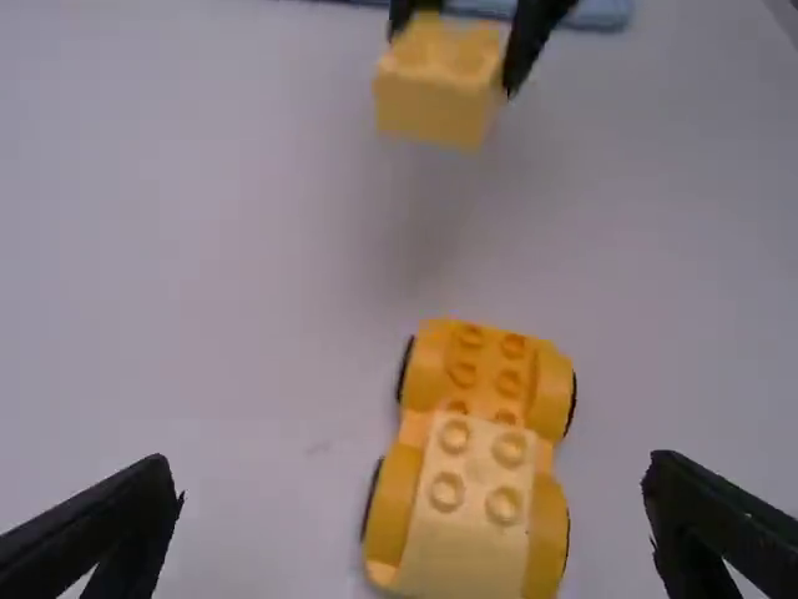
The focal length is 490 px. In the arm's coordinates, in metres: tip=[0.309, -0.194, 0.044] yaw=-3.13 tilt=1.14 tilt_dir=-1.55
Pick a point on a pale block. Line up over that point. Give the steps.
Pale block: pixel (473, 538)
Spot straight below the gripper: (416, 537)
Error right in the image ≈ 0.015 m
Error up in the image ≈ -0.001 m
Image right, in the arm's axes = (cos(yaw), sin(yaw)) = (cos(-3.13), sin(-3.13)) = (-1.000, -0.012)
Image up, in the arm's axes = (-sin(yaw), cos(yaw)) = (0.012, -1.000)
Move = error right × image right + error up × image up = 0.015 × (-1.000, -0.012) + (-0.001) × (0.012, -1.000) = (-0.015, 0.001) m
Goal = tip + move = (0.309, -0.194) + (-0.015, 0.001) = (0.294, -0.193) m
Length of the move = √((-0.015)² + 0.001²) = 0.015 m
Lined up before moving (within 0.02 m)? 0.015 < 0.02, so yes
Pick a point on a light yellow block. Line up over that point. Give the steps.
Light yellow block: pixel (433, 102)
Spot straight below the gripper: (416, 537)
Error right in the image ≈ 0.007 m
Error up in the image ≈ 0.090 m
Image right, in the arm's axes = (cos(yaw), sin(yaw)) = (cos(-3.13), sin(-3.13)) = (-1.000, -0.012)
Image up, in the arm's axes = (-sin(yaw), cos(yaw)) = (0.012, -1.000)
Move = error right × image right + error up × image up = 0.007 × (-1.000, -0.012) + 0.090 × (0.012, -1.000) = (-0.006, -0.090) m
Goal = tip + move = (0.309, -0.194) + (-0.006, -0.090) = (0.303, -0.284) m
Length of the move = √((-0.006)² + (-0.090)²) = 0.090 m
Lined up before moving (within 0.02 m)? 0.090 ≥ 0.02, so no
